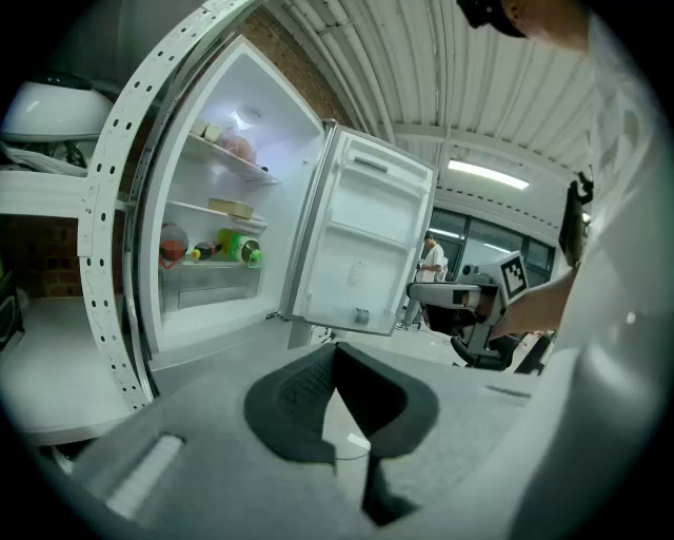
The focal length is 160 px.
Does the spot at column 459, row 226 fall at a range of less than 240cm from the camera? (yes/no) No.
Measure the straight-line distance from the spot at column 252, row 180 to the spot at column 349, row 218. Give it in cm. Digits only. 54.6
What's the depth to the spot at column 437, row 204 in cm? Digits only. 305.3
